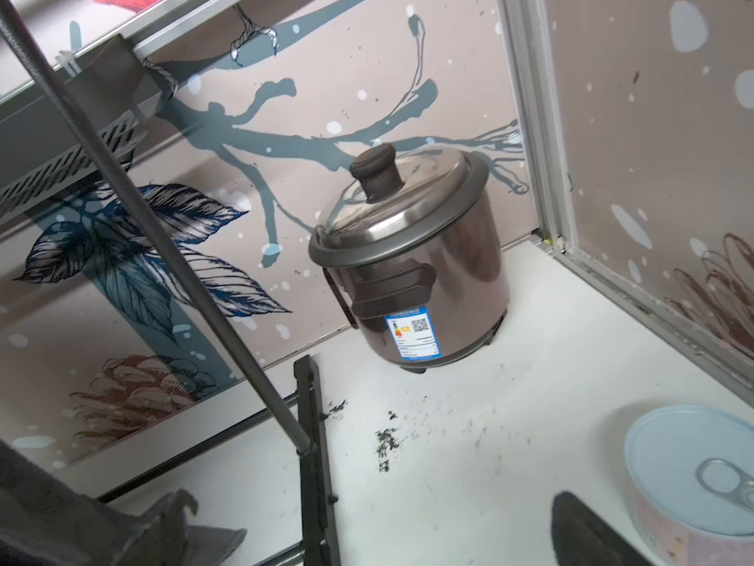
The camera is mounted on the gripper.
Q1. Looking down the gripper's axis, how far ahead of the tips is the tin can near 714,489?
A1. ~0.076 metres.

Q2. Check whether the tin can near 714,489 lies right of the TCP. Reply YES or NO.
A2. YES.

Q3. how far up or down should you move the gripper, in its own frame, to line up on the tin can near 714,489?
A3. Down by 0.088 metres.

